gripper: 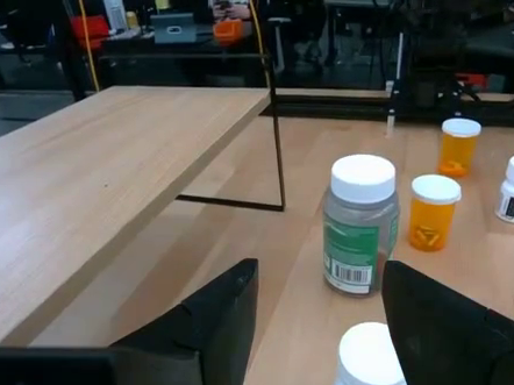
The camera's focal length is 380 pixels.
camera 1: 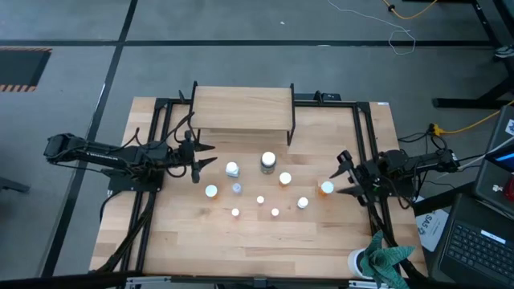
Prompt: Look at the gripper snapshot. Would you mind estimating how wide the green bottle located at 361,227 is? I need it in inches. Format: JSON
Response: {"estimate_in": 2.4}

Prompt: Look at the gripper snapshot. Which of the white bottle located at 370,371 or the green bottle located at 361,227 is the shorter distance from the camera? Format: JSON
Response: {"estimate": "white bottle"}

